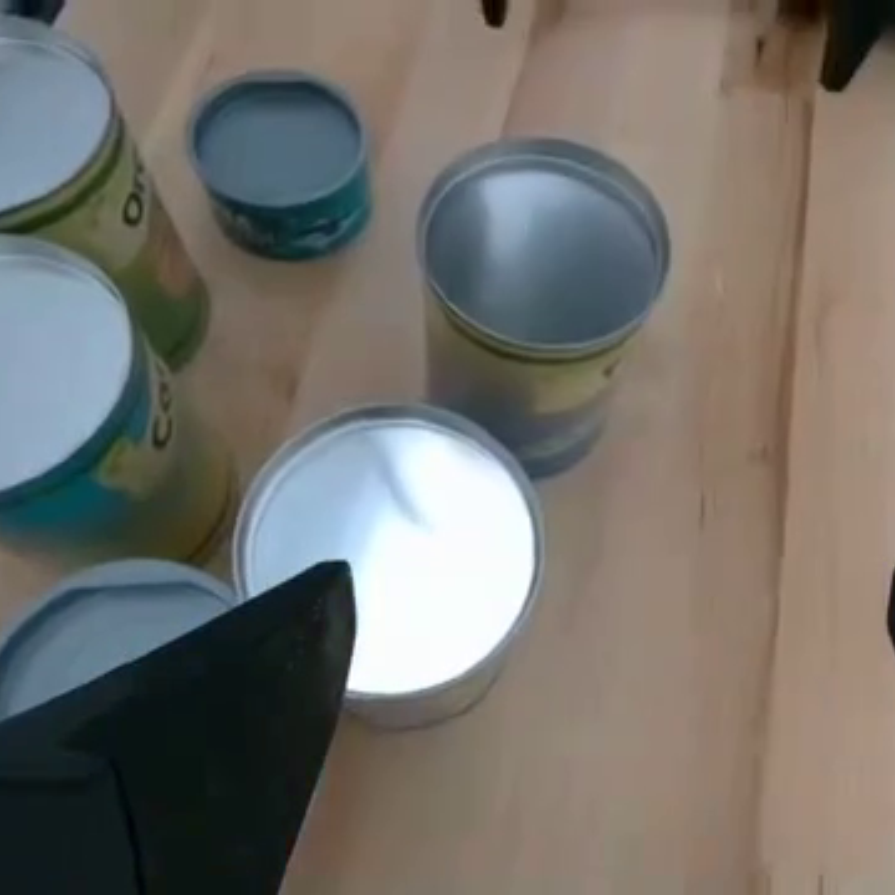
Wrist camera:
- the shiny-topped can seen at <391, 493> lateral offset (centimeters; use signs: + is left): 4.9
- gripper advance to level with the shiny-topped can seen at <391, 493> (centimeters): 7.4
